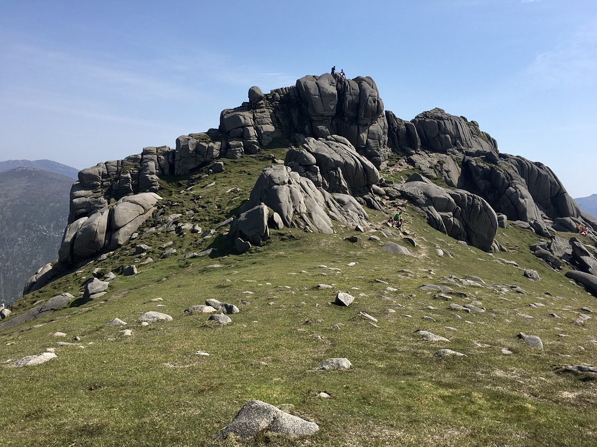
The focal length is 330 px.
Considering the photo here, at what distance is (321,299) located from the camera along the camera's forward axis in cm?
2972

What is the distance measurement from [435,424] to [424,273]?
37.8 meters

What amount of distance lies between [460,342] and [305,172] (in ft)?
198

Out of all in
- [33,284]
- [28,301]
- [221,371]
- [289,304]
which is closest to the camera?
[221,371]

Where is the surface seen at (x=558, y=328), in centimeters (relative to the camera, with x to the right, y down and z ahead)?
(1955, 790, 2503)

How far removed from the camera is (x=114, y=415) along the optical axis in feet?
36.0

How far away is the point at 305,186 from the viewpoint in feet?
220

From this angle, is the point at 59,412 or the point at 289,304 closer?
the point at 59,412

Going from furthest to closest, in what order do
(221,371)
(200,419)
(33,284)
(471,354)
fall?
(33,284), (471,354), (221,371), (200,419)

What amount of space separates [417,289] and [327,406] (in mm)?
26335

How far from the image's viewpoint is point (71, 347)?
19188 mm

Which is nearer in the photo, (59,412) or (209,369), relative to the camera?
(59,412)

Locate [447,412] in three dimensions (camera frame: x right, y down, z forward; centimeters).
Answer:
(509, 648, 1139)

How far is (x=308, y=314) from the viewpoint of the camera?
83.2 ft

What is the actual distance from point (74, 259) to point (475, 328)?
72413 millimetres

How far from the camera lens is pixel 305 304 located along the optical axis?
2831 cm

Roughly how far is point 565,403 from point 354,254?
41.6m

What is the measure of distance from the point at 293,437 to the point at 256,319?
15.2 m

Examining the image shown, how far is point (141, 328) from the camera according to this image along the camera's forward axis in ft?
74.2

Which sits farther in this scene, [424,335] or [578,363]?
[424,335]

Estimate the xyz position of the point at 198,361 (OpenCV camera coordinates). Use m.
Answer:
(-4.93, 6.80, 16.42)

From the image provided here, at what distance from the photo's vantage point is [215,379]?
45.9 ft

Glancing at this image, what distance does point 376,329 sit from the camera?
22.1m
